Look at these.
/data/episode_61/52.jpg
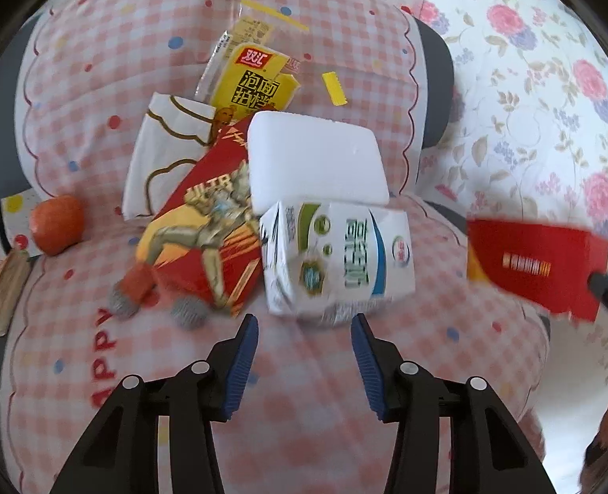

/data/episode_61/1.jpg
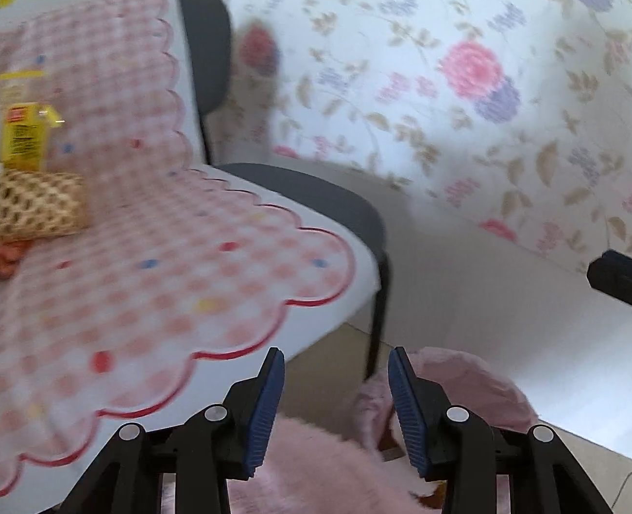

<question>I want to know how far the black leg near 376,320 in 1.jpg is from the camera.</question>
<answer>Approximately 39.6 cm</answer>
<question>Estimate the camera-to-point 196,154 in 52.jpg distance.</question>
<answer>Approximately 20.8 cm</answer>
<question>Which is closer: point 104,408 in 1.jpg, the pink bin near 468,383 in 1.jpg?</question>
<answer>Point 104,408 in 1.jpg</answer>
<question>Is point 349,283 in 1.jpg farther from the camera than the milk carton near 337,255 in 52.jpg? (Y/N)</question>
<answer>Y</answer>
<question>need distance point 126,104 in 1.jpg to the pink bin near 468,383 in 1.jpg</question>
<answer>Approximately 69.4 cm</answer>
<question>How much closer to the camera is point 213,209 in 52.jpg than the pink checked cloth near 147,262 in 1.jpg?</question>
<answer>7.7 cm</answer>
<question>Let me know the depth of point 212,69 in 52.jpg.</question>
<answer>Approximately 18.8 cm</answer>
